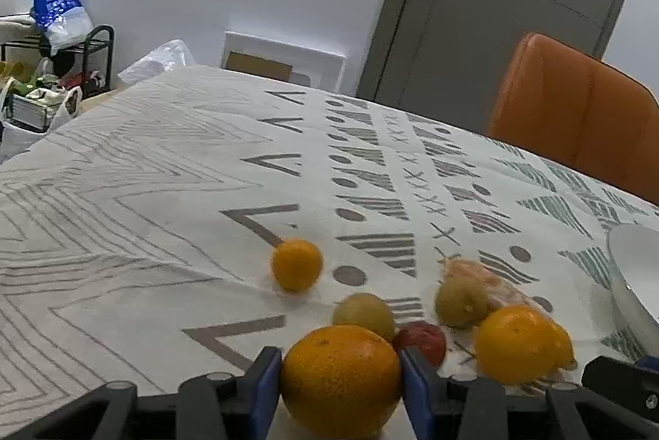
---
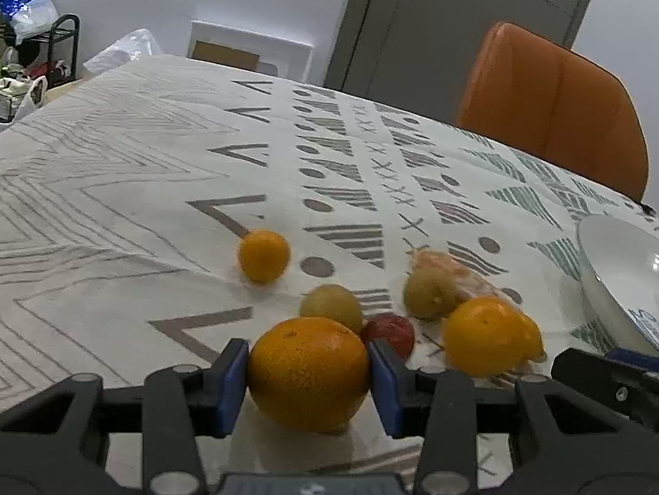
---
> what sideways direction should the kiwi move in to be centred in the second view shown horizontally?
left
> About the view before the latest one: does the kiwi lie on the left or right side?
right
